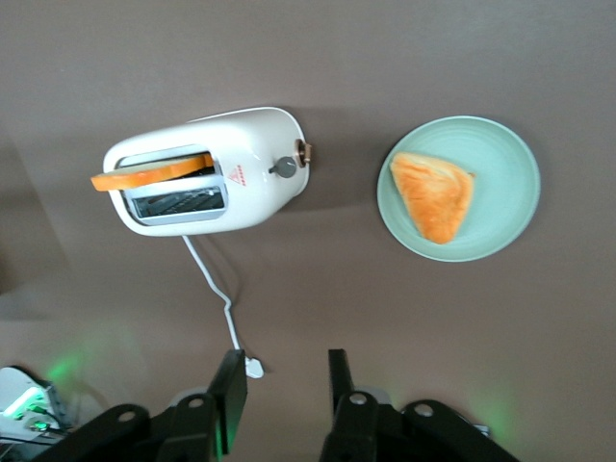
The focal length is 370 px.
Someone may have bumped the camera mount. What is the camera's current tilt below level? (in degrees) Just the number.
63
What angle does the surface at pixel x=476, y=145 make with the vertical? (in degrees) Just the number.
87
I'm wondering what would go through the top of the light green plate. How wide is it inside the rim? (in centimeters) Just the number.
19.1
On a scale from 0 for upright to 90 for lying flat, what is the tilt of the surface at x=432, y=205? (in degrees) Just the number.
78
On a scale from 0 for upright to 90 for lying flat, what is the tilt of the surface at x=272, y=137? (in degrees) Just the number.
1
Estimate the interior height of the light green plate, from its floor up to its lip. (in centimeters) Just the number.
1.2
